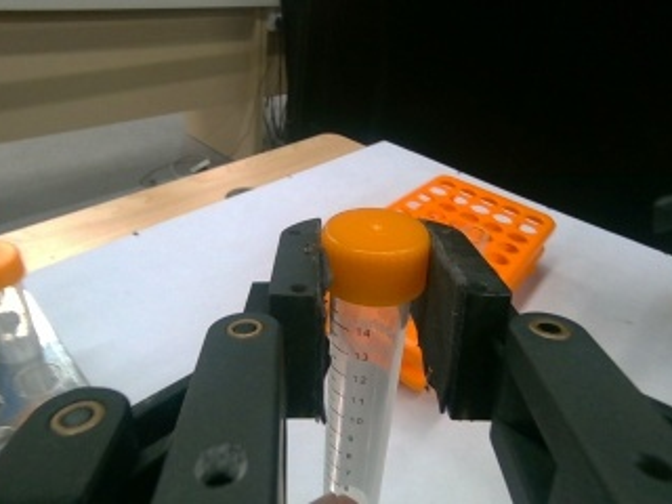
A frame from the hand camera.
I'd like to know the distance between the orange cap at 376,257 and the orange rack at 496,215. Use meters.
~0.370 m
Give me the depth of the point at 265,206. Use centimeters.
~48.2 cm
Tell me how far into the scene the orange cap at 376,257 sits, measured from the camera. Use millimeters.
~90 mm
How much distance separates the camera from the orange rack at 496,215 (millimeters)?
~430 mm
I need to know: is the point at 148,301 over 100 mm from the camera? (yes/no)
yes
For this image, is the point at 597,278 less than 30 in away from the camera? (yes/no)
yes
